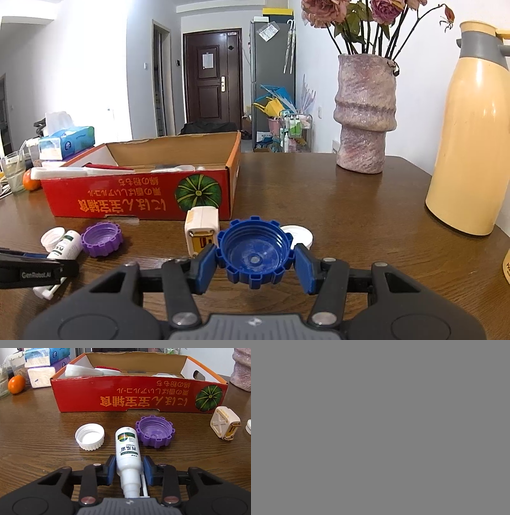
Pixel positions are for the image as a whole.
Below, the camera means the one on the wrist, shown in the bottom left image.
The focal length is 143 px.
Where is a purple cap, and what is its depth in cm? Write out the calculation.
Position in the image: (155, 431)
Opposite edges: (135, 427), (173, 435)
Apparent size = √((173 − 135)² + (435 − 427)²) = 39 px
Physical size ≈ 5.2 cm
Distance = focal length × physical size / apparent size = 143 × 5.2 / 39 = 19.1 cm
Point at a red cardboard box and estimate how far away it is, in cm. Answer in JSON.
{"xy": [141, 397], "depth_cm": 23.5}
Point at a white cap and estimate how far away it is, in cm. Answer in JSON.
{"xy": [90, 437], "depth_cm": 19.1}
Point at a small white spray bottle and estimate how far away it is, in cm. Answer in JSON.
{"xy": [128, 449], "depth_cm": 14.5}
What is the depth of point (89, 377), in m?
0.206
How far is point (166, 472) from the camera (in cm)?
9.3
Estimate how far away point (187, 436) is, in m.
0.208
